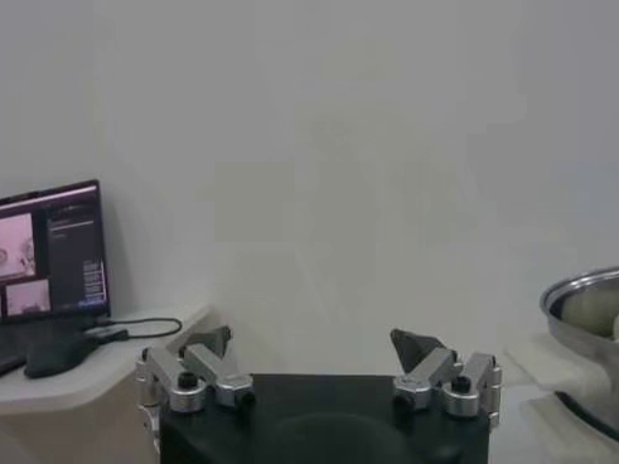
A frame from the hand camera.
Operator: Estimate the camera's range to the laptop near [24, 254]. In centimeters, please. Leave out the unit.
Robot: 80.5
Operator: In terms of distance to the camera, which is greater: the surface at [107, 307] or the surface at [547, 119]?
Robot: surface at [107, 307]
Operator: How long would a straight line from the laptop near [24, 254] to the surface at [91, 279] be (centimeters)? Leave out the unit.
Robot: 16.4
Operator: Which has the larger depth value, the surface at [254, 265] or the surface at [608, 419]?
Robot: surface at [254, 265]
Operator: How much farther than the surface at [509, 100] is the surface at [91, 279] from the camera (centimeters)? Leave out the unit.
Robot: 10.8
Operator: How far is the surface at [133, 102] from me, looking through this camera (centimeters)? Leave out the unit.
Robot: 78.6
